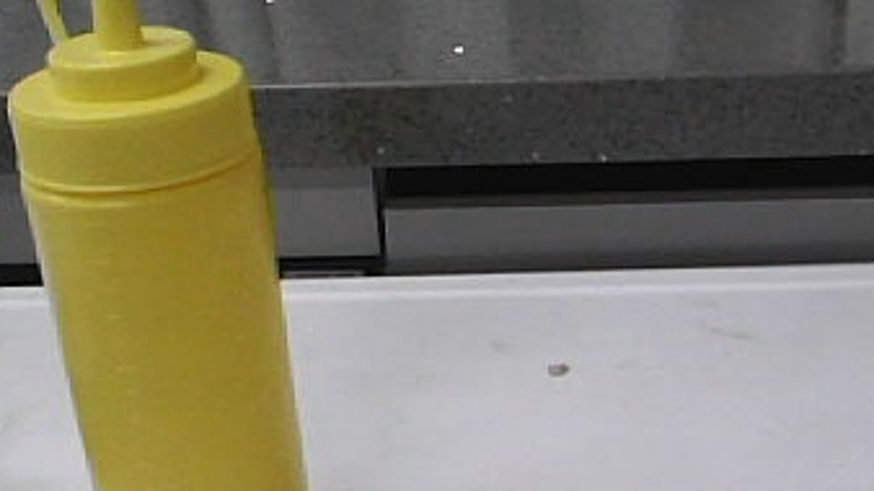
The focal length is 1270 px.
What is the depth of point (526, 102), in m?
0.553
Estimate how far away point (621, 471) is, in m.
0.451
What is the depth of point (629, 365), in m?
0.516
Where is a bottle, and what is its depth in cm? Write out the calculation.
Location: (140, 158)
Opposite edges: (36, 247), (269, 210)
Apparent span = √((269 - 36)² + (247 - 210)²) = 236 px
True span ≈ 6.1 cm
Distance from the camera = focal length × true span / apparent span = 1270 × 6.1 / 236 = 32.8 cm
